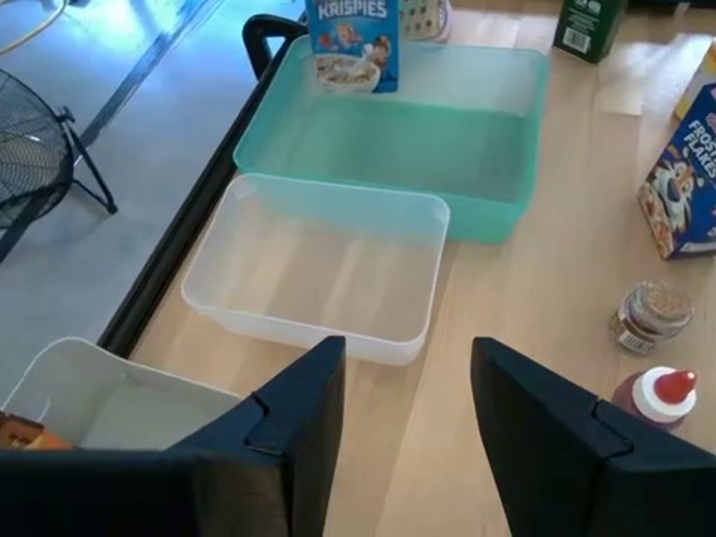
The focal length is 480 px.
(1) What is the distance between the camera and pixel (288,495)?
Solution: 6.0 cm from the camera.
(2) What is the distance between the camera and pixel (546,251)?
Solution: 41.5 cm from the camera.
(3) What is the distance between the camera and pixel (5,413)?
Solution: 27.0 cm from the camera.
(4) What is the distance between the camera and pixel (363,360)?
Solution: 38.3 cm from the camera.
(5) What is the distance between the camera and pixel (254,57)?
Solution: 61.6 cm from the camera.
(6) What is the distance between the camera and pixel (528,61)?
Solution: 45.6 cm from the camera.
